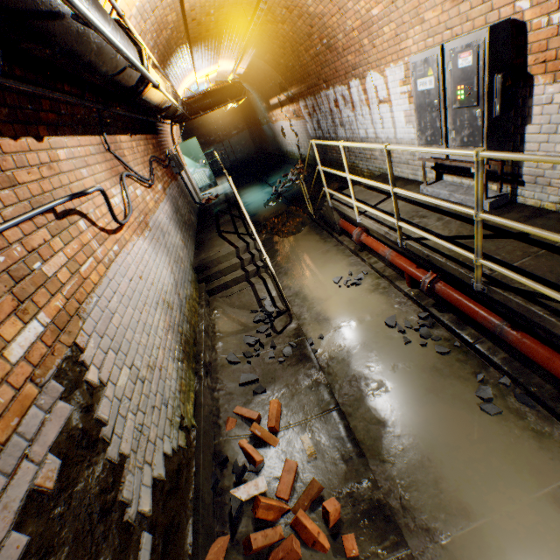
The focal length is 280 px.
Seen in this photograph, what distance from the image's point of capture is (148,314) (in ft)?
9.81

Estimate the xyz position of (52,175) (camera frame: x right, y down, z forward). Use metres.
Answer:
(-1.80, -0.83, 2.22)

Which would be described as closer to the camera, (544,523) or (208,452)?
(544,523)

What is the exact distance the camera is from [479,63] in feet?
9.54

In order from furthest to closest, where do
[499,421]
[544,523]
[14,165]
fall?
[499,421], [544,523], [14,165]

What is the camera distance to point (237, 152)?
18547 mm

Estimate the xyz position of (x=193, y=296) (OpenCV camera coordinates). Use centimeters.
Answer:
(-151, 28, 489)

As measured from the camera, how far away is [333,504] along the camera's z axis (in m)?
2.31

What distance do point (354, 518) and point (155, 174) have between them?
631 centimetres

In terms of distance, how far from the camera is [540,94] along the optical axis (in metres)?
2.80

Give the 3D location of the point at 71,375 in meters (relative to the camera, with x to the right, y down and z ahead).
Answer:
(-1.26, 0.58, 1.69)

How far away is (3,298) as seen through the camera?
146 centimetres

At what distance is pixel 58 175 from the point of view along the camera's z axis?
90.4 inches

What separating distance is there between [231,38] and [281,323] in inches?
299

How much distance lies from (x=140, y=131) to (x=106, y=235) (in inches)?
145

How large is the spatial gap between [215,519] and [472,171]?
5.08m

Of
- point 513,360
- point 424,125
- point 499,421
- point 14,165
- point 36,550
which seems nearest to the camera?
point 36,550

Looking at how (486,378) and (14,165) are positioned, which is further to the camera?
(486,378)

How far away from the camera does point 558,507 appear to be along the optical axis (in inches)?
80.3

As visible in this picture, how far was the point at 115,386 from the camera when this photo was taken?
2.03 meters

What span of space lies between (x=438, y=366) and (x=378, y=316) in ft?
3.66

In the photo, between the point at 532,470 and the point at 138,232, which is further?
the point at 138,232

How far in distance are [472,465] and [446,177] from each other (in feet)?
13.1
